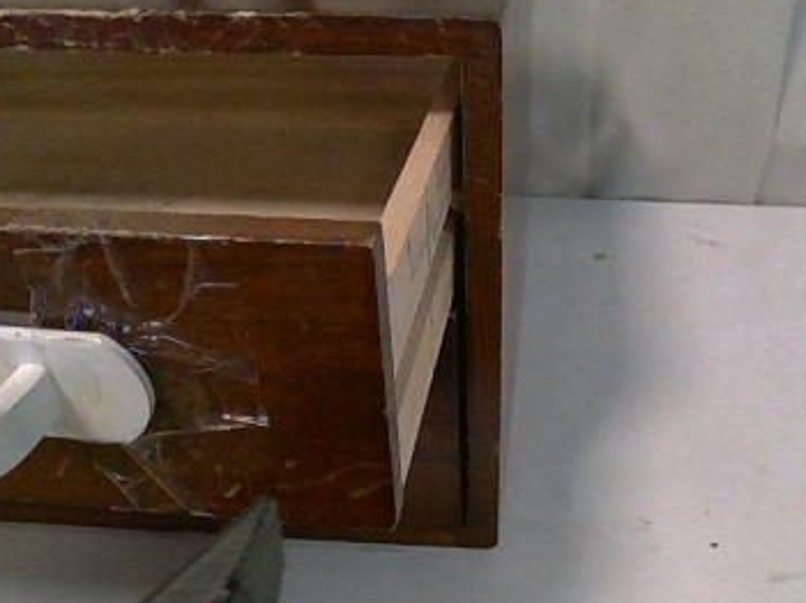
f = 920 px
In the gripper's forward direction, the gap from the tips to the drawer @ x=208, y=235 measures 8.9 cm.
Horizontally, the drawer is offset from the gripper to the left.
